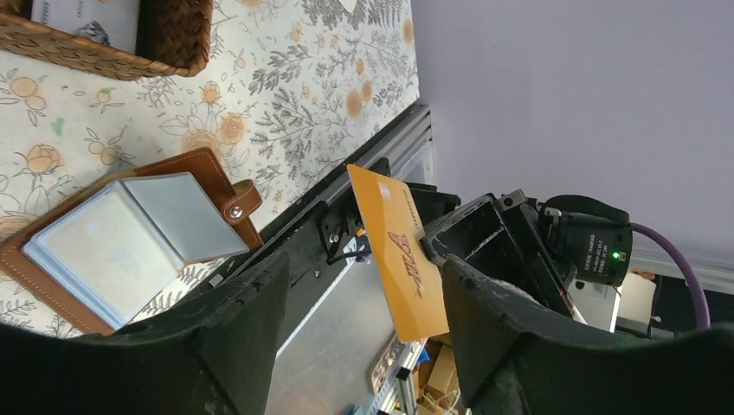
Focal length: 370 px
If the photo is rotated 90 degrees clockwise, which ends up farther left: the wallet or the yellow card at (x=408, y=272)? Answer: the yellow card
Suppose something hits the yellow card at (x=408, y=272) on the side opposite the wallet. Does the yellow card at (x=408, y=272) move right or left in the image? Answer: left
If someone wants the gripper to touch the wallet, which way, right or left, should they move it in the camera's view? Answer: left
